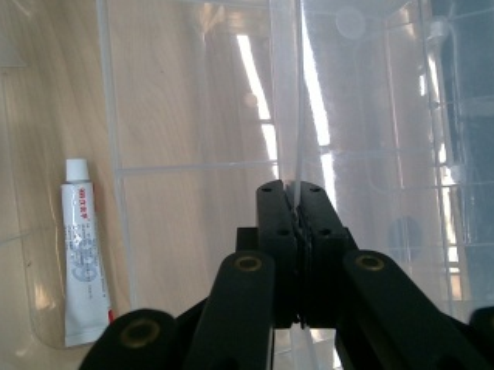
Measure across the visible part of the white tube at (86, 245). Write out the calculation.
Actual size ≈ 13.1 cm
Endpoints: (85, 161), (89, 340)
Size in the image = √((89 − 85)² + (340 − 161)²) = 179 px
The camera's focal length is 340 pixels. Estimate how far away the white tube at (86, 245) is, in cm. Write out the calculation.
Distance = focal length × actual size ÷ size in the image = 340 × 13.1 ÷ 179 = 24.9 cm
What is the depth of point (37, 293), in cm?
24.3
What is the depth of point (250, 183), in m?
0.300
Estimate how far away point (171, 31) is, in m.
0.282
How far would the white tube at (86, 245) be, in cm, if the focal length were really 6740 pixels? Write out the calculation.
Distance = focal length × actual size ÷ size in the image = 6740 × 13.1 ÷ 179 = 493.3 cm
